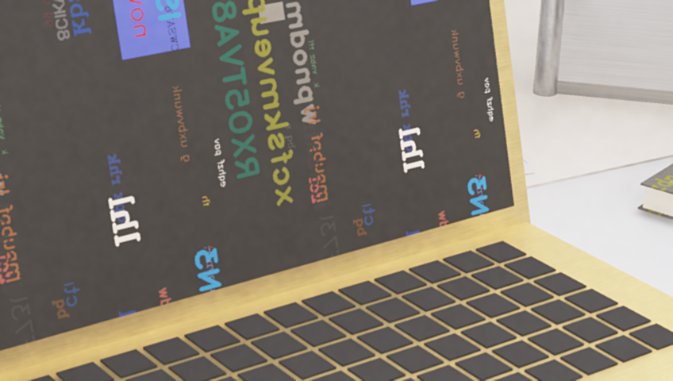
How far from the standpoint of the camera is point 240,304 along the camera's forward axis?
73.2 centimetres

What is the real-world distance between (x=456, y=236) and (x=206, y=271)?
5.17 inches

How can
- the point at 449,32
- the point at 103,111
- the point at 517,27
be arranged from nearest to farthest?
the point at 103,111, the point at 449,32, the point at 517,27

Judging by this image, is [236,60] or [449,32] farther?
[449,32]

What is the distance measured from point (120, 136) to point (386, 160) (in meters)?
0.131

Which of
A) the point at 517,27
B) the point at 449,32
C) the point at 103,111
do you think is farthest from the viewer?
the point at 517,27

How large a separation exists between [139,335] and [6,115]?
10.4 centimetres

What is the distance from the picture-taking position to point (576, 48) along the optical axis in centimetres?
106.8

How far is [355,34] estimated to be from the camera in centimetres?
75.8

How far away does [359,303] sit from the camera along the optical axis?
736 mm

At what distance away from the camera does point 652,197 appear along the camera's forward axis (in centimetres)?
86.1

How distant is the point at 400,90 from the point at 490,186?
68 millimetres

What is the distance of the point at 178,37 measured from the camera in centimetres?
70.7

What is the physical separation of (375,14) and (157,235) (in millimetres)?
140

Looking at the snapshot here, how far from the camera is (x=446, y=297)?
744 millimetres

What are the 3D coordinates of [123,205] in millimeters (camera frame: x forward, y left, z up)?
(697, 83, -6)

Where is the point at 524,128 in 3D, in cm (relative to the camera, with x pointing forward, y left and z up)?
(96.1, -10.2, 3.3)

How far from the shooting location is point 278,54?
0.735 m

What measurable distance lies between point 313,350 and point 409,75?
0.143 meters

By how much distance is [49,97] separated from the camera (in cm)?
67.6

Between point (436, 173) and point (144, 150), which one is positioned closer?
point (144, 150)

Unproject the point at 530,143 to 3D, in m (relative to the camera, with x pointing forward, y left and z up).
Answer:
(0.942, -0.103, 0.025)

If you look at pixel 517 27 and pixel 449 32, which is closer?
pixel 449 32
